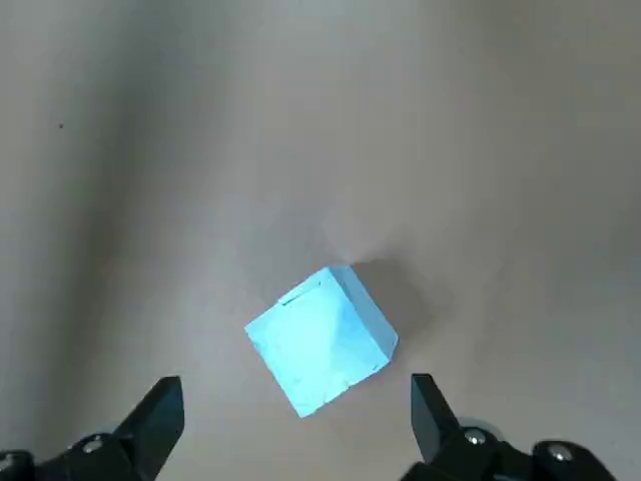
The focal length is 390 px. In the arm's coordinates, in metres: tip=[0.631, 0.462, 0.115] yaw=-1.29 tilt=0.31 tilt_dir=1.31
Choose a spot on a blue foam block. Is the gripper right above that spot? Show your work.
Blue foam block: pixel (324, 338)
Spot straight below the gripper: (331, 349)
Offset right in the picture: about -0.005 m
Offset up in the picture: about 0.006 m
Picture right, in the arm's axes = (cos(yaw), sin(yaw)) = (cos(-1.29), sin(-1.29)) = (0.277, -0.961)
Picture up, in the arm's axes = (-sin(yaw), cos(yaw)) = (0.961, 0.277)
Move = offset right * picture right + offset up * picture up = -0.005 * (0.277, -0.961) + 0.006 * (0.961, 0.277) = (0.004, 0.006) m
Target = tip + move = (0.631, 0.462) + (0.004, 0.006) = (0.635, 0.468) m
Distance to move = sqrt(0.004^2 + 0.006^2) = 0.007 m
Lined up (within 0.02 m)? 0.007 < 0.02, so yes
